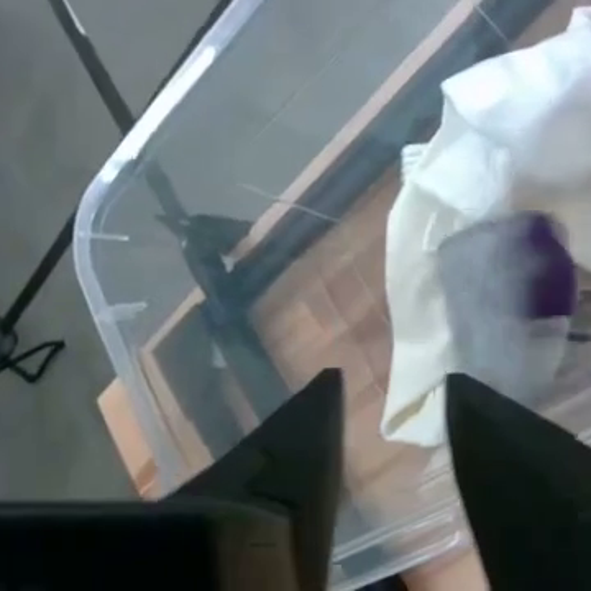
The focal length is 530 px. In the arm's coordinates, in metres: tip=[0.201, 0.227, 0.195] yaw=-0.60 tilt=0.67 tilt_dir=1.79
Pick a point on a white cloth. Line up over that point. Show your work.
White cloth: pixel (522, 181)
Spot straight below the gripper: (518, 370)
Gap right in the picture ≈ 0.002 m
Gap up in the picture ≈ 0.078 m
Picture right, in the arm's axes = (cos(yaw), sin(yaw)) = (cos(-0.60), sin(-0.60)) = (0.825, -0.565)
Picture up, in the arm's axes = (-sin(yaw), cos(yaw)) = (0.565, 0.825)
Move = gap right * picture right + gap up * picture up = 0.002 * (0.825, -0.565) + 0.078 * (0.565, 0.825) = (0.046, 0.063) m
Goal = tip + move = (0.201, 0.227) + (0.046, 0.063) = (0.247, 0.290) m
Length of the move = sqrt(0.046^2 + 0.063^2) = 0.078 m
Lined up to begin with (within 0.02 m)? 0.078 >= 0.02, so no
